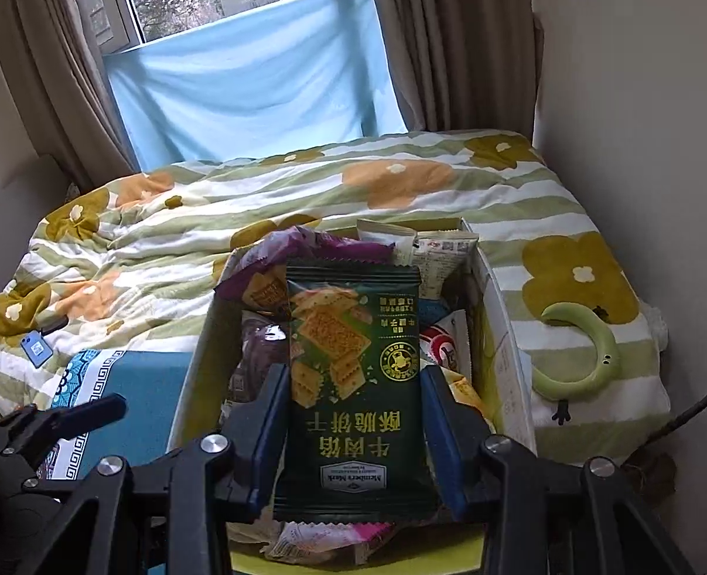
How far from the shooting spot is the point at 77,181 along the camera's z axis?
4.154 ft

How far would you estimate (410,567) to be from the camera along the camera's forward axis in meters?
0.161

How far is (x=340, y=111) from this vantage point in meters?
1.338

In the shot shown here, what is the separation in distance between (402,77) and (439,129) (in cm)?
25.2

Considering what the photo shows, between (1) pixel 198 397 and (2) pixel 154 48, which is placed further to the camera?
(2) pixel 154 48

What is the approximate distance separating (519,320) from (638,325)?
0.244m

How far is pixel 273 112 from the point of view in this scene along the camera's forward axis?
4.335ft

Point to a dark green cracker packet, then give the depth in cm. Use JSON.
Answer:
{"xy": [355, 388], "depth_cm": 10.6}

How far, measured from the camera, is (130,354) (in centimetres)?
46.9

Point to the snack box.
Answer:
(504, 353)

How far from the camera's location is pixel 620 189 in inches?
27.25

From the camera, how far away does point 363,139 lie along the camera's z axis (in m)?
1.202

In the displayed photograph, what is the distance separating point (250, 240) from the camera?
0.878 metres

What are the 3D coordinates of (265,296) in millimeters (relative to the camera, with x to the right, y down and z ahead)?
(-73, 7, 293)

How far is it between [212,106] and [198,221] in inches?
25.86

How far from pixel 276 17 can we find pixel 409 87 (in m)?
0.583

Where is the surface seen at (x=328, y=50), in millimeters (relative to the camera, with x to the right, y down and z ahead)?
(-94, -902, 1153)

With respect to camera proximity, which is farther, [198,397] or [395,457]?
[198,397]
